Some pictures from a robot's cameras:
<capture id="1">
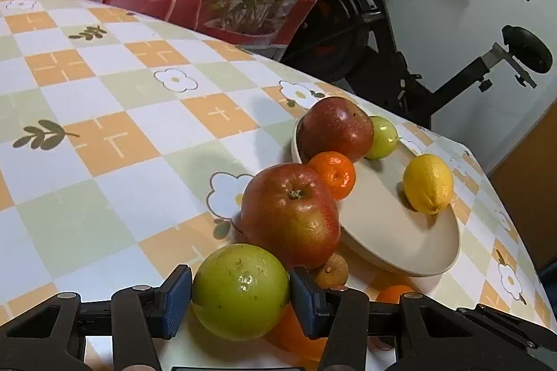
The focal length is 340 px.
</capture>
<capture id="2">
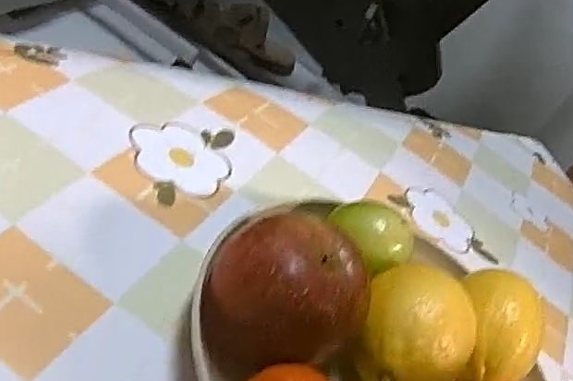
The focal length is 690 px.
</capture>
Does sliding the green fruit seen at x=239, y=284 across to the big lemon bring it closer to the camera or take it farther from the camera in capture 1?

Farther.

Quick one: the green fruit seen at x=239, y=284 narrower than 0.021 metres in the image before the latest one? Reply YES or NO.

NO.

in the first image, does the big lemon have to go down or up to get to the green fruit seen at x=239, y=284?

Down.

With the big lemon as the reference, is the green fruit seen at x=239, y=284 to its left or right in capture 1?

Left.

